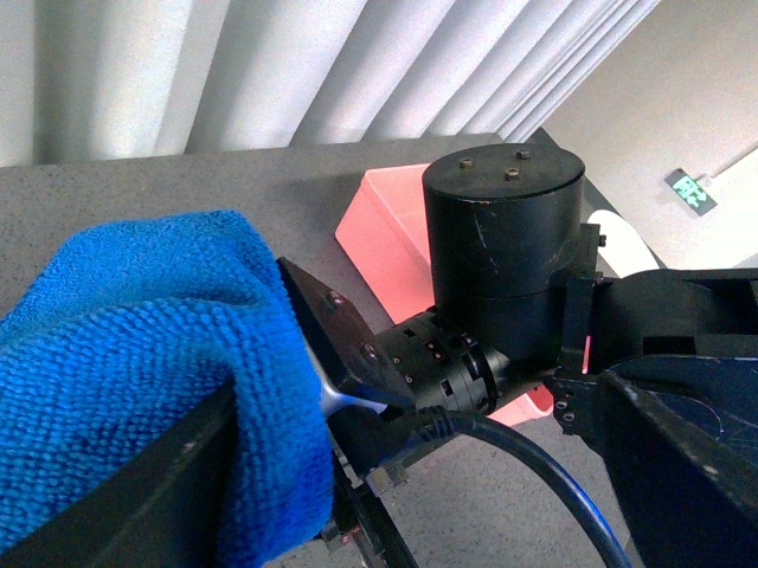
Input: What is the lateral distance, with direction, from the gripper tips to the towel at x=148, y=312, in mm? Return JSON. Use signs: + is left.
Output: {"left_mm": 53}
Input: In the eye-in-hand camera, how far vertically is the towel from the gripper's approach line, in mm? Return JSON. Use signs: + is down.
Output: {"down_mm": -20}
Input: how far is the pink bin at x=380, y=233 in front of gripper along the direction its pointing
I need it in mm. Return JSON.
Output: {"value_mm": 402}
